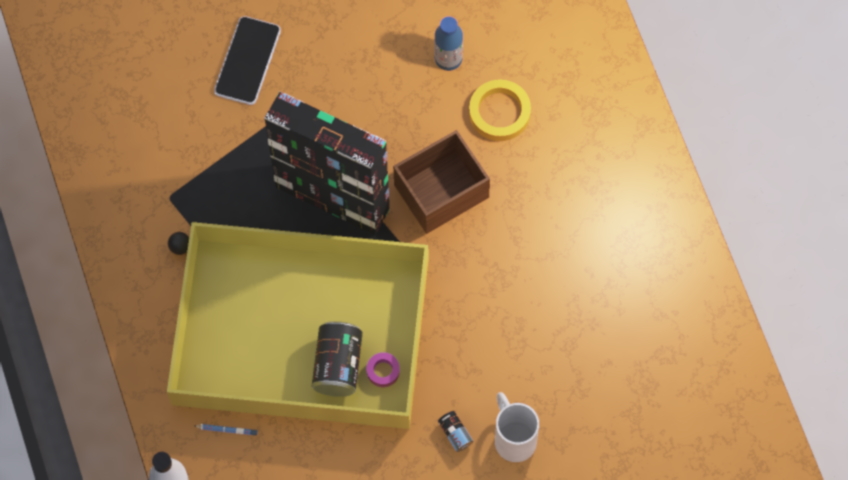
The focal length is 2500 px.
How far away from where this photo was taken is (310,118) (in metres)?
4.014

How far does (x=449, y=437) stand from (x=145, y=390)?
0.516 m

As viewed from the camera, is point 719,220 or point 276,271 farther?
point 719,220

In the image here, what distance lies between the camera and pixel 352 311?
4218mm

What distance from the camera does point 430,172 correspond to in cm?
430.6

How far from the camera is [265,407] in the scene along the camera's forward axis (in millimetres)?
4119

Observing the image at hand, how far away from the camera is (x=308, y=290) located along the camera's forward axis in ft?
13.884

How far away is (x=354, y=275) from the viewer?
4.241 metres

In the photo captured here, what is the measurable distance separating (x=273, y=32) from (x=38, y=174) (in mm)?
872

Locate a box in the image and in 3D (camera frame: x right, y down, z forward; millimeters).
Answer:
[328, 162], at (-155, -126, 4058)

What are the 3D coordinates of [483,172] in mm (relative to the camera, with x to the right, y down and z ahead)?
(100, -114, 4214)

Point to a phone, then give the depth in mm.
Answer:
(247,60), 4378 mm

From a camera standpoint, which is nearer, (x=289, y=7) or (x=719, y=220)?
(x=289, y=7)

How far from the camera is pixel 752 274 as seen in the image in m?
4.974

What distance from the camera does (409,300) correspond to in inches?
166.32

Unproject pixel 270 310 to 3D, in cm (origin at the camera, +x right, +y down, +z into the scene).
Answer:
(-26.0, 11.9, 422.0)

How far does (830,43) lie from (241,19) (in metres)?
1.380

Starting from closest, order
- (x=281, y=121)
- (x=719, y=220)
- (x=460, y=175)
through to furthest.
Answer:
(x=281, y=121)
(x=460, y=175)
(x=719, y=220)

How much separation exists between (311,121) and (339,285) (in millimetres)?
350
